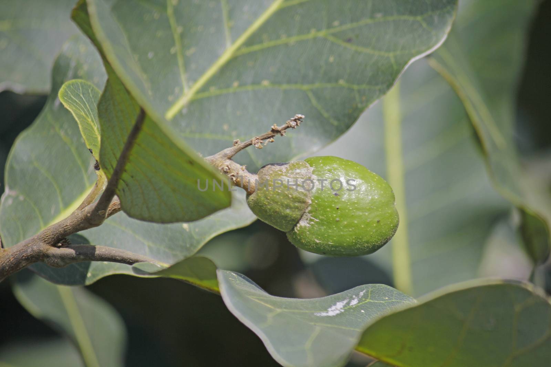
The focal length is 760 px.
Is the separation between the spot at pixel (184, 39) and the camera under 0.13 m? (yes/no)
no
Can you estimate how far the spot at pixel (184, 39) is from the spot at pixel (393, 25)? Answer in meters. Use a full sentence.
The straight-line distance between the spot at pixel (393, 25) and the spot at pixel (184, 39) is 0.046 m.
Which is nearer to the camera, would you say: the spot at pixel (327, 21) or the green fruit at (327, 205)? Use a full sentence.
Out of the spot at pixel (327, 21) and the green fruit at (327, 205), closest to the camera is the green fruit at (327, 205).
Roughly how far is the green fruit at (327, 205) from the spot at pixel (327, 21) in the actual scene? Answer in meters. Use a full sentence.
In the real scene, the green fruit at (327, 205) and the spot at pixel (327, 21) are separated by 0.050 m, point to point.
